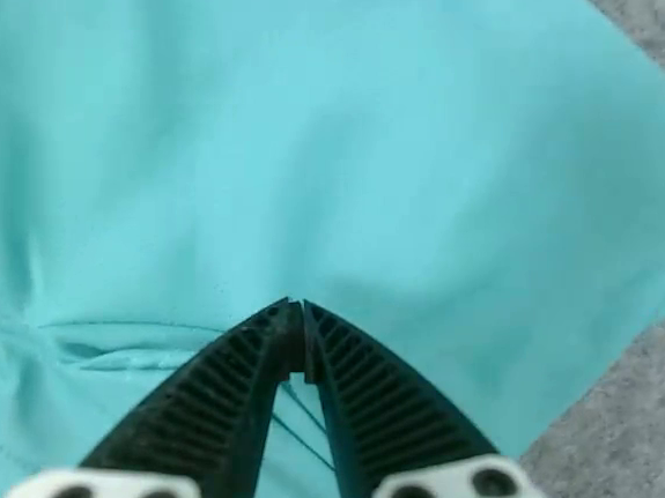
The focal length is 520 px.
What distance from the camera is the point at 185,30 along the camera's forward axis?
0.443ft

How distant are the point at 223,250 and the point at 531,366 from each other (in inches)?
3.88

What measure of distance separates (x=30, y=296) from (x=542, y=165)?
0.144m

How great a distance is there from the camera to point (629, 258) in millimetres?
155

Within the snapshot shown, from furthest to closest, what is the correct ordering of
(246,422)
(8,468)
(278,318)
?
(8,468), (278,318), (246,422)

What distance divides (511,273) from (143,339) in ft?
0.348

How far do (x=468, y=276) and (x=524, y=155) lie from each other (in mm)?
37

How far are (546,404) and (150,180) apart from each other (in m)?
0.135

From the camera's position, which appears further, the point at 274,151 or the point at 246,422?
the point at 274,151

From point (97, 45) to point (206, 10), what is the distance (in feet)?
0.093

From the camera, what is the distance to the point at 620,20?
152 mm

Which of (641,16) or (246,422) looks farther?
(641,16)

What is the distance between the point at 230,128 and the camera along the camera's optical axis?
0.141 meters

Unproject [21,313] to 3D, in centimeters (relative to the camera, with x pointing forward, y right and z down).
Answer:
(14.2, -8.3, 1.7)

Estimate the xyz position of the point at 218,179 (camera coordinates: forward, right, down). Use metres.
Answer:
(0.143, -0.031, -0.019)

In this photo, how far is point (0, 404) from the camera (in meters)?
0.145

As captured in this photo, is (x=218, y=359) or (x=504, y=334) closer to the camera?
(x=218, y=359)

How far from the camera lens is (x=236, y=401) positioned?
96 mm

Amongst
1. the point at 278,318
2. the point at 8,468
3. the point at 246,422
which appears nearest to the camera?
the point at 246,422

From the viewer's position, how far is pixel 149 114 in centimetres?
13.8

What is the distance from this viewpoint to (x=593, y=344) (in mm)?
161

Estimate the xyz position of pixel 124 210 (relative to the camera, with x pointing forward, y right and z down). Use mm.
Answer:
(142, -56, -10)

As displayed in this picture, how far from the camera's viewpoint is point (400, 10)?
137 millimetres
